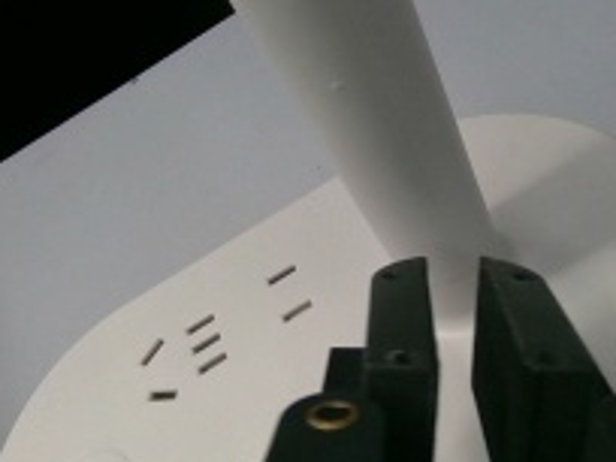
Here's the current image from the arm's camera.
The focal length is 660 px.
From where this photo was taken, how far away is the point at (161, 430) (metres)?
0.159 m
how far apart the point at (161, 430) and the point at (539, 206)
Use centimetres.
10.4 cm
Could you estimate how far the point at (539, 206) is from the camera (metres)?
0.151 m
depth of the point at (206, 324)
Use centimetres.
17.2 cm
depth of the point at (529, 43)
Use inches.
9.1 in
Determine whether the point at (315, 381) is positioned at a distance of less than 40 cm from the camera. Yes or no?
yes
